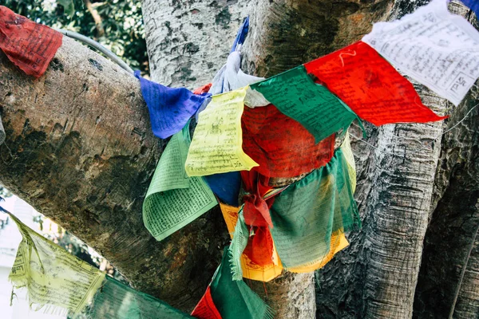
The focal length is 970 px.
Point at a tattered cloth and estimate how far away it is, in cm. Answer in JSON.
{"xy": [314, 214], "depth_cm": 198.6}
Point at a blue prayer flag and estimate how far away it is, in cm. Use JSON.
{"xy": [168, 106], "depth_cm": 198.4}
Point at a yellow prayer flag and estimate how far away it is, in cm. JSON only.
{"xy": [53, 274], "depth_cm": 201.5}
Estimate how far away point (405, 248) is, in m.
2.237
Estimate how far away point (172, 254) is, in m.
2.050
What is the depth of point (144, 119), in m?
1.986
